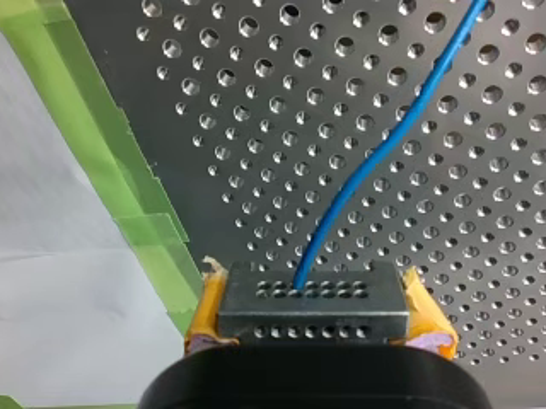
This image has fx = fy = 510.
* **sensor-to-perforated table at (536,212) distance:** 27.6 cm
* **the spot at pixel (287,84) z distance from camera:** 25.6 cm
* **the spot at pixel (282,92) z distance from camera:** 25.7 cm
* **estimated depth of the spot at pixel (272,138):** 27.5 cm
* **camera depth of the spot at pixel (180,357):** 42.8 cm
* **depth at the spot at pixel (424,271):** 32.1 cm
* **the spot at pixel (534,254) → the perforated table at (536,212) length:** 3.3 cm
